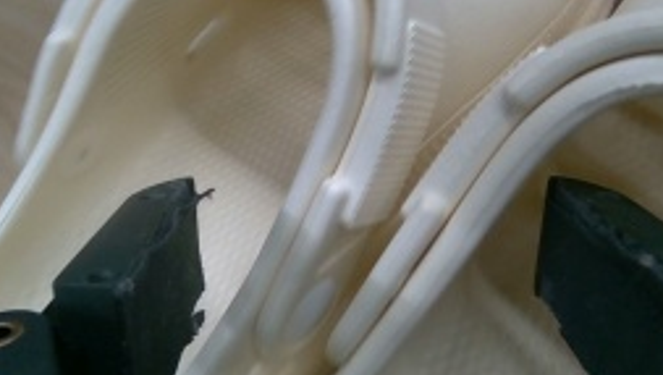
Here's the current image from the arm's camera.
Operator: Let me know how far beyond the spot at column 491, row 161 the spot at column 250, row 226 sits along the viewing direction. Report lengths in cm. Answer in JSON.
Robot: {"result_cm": 8}
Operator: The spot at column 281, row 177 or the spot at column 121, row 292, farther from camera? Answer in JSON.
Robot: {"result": "spot at column 281, row 177"}
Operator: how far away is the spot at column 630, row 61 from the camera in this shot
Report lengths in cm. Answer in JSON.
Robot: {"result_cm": 9}
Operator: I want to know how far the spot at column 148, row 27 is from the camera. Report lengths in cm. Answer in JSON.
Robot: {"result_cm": 13}
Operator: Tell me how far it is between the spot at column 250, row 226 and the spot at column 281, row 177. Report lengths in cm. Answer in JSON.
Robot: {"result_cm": 2}
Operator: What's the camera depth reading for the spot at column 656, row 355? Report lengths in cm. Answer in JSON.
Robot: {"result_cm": 7}
